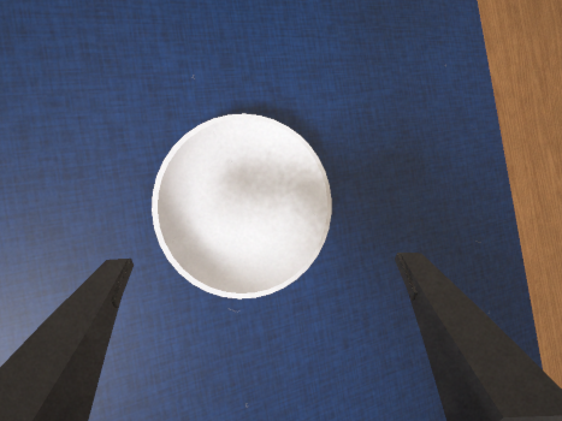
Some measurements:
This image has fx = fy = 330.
What is the direct line distance between the bowl @ (241, 206) and the spot at pixel (410, 380)? Report lengths in mm. Answer: 197 millimeters
Could you work out the distance between the spot at pixel (57, 202) and the spot at pixel (164, 134)? Report lengths in mm. Answer: 74 millimeters
Compare the spot at pixel (531, 54) with the bowl @ (241, 206): which one is closer to the camera? Answer: The bowl @ (241, 206)
